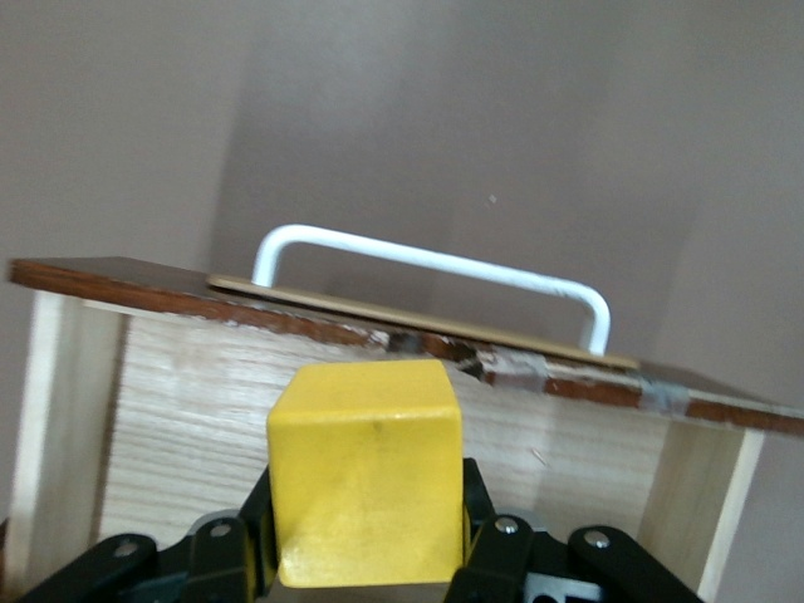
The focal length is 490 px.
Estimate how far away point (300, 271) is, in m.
0.361
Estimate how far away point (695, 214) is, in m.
0.373
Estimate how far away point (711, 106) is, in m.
0.359
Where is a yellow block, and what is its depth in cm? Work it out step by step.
Position in the image: (363, 471)
Endpoints: (270, 477), (462, 470)
Size in pixels = √((462 − 270)² + (477 − 470)²) = 192 px
True size ≈ 5.2 cm
Distance from the camera = focal length × true size ÷ size in pixels = 490 × 5.2 ÷ 192 = 13.3 cm
